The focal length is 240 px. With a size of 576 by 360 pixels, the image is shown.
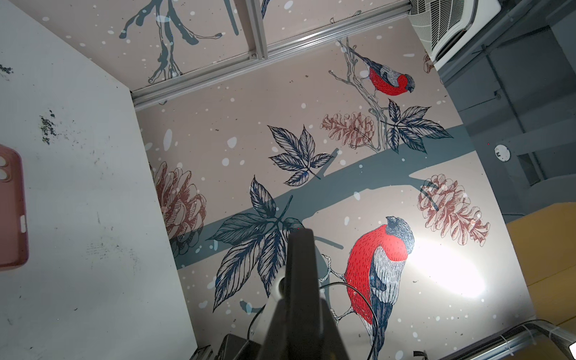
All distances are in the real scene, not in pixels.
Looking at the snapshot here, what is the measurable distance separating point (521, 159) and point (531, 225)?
87.1 centimetres

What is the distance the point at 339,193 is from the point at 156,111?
63.1 cm

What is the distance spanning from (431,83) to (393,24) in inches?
9.31

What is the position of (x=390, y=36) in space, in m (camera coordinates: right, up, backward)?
(0.351, 0.456, -0.782)

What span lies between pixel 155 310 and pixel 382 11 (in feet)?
3.350

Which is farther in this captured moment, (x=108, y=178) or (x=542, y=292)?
(x=542, y=292)

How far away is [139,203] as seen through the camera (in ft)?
1.966

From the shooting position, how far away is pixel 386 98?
0.746 m

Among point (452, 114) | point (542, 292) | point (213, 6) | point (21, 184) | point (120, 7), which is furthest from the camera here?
point (542, 292)

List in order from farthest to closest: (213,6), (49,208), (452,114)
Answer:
1. (452,114)
2. (213,6)
3. (49,208)

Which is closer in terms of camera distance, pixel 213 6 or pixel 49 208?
pixel 49 208

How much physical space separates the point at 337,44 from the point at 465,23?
5.787 feet

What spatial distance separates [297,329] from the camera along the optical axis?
0.227ft

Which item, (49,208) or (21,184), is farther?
(49,208)

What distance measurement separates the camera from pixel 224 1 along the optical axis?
22.89 inches

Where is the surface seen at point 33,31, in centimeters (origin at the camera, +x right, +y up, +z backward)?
(-46.3, 25.5, -45.5)

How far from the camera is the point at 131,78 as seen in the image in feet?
2.338

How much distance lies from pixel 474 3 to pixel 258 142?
2076mm

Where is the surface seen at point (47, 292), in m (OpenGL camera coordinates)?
(-0.320, -0.140, -0.343)

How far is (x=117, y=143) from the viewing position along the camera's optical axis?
0.592 m

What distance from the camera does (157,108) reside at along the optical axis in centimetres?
78.9

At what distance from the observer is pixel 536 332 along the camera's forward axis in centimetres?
65.7

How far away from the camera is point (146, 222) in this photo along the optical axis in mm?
602
